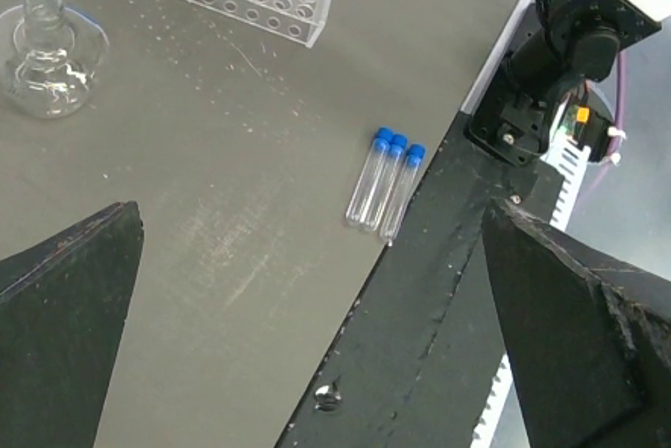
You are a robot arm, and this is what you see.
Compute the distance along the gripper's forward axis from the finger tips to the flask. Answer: That'd be 18.9 centimetres.
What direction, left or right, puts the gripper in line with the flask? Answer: Left, that's it.
